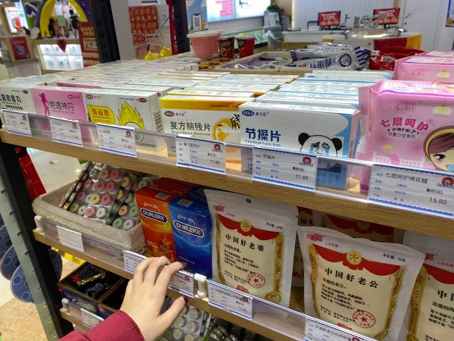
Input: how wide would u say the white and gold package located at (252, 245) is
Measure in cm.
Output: 12.1 cm.
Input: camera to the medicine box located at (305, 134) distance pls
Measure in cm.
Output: 54.4 cm.
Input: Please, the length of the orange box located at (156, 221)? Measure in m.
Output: 0.115 m.
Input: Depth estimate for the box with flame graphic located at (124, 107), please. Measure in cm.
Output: 66.3 cm.
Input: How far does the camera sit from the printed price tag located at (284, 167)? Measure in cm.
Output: 55.9 cm.
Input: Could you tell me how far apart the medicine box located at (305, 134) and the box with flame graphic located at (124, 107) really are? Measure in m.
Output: 0.251 m.
